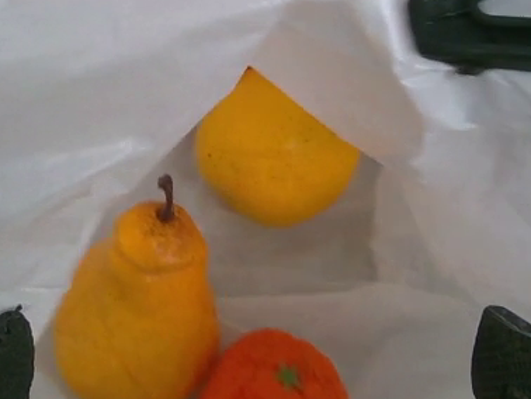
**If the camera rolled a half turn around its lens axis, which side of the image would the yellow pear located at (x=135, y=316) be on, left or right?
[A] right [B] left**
[A]

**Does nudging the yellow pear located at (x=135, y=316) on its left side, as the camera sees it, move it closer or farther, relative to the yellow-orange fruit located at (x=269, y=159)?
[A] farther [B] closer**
[B]

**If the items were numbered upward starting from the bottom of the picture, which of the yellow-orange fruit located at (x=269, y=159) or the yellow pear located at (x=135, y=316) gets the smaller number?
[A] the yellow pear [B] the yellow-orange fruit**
[A]

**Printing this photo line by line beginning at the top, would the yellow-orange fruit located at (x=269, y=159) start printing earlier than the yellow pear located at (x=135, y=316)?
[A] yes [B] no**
[A]

